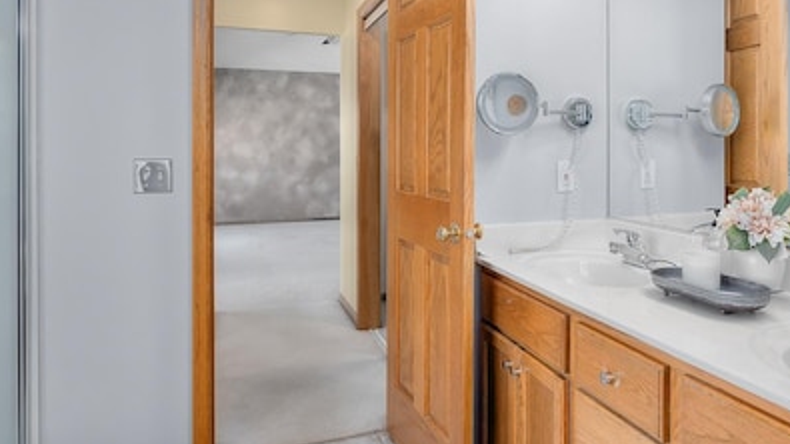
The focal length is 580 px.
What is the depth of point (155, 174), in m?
2.207
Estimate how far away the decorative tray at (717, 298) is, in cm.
136.7
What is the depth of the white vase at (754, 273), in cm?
154.4
